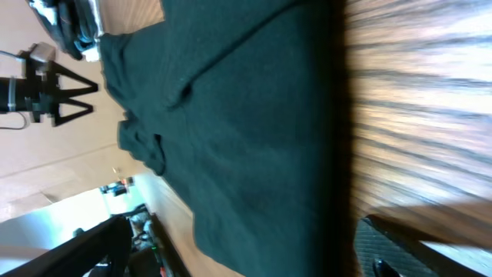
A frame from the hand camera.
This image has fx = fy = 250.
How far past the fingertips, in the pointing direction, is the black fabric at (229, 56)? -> The fingertips would come level with the black fabric at (229, 56) after a forward move of 38 millimeters.
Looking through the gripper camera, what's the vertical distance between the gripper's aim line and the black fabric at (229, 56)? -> Measured in the wrist cam image, the black fabric at (229, 56)'s vertical distance from the end effector's aim line is 58 millimeters up.
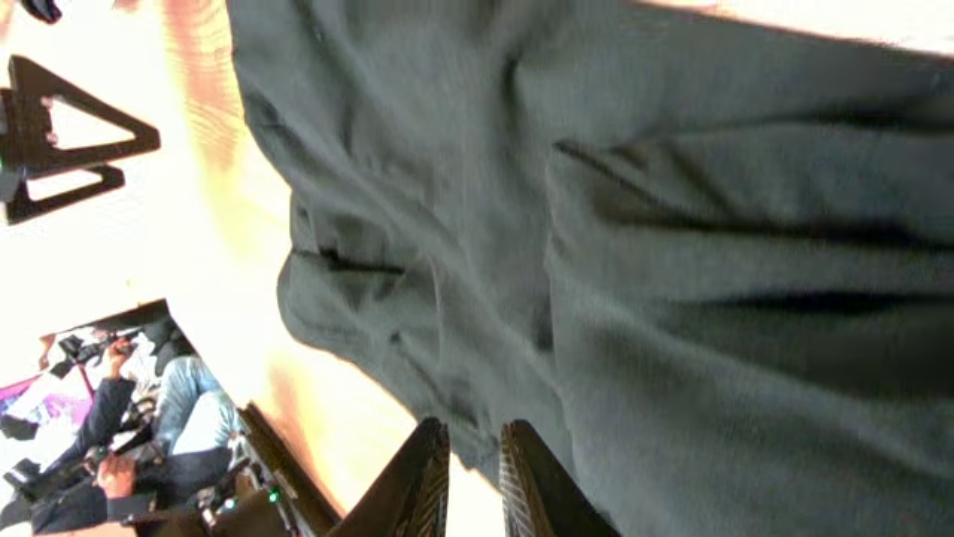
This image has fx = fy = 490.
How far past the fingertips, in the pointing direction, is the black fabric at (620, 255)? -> The fingertips would come level with the black fabric at (620, 255) after a forward move of 47 millimeters.
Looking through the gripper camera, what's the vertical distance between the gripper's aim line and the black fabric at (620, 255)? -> Measured in the wrist cam image, the black fabric at (620, 255)'s vertical distance from the end effector's aim line is 20 millimeters up.
